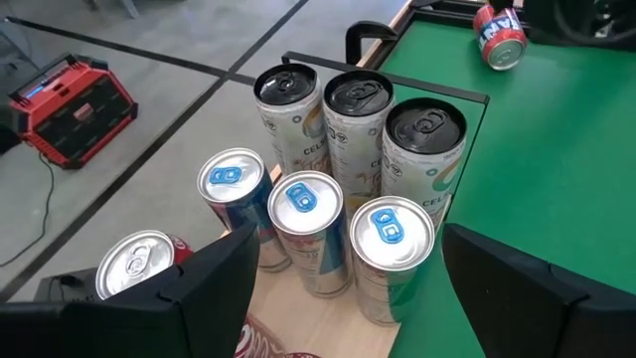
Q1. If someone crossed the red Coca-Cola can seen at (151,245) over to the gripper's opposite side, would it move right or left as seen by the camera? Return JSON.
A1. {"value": "right"}

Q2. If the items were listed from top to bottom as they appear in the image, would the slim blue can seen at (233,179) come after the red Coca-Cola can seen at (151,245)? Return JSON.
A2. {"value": "no"}

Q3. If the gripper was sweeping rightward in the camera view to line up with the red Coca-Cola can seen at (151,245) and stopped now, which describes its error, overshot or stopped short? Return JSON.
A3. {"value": "overshot"}

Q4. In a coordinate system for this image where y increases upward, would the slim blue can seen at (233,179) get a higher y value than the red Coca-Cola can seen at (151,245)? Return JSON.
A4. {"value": "yes"}

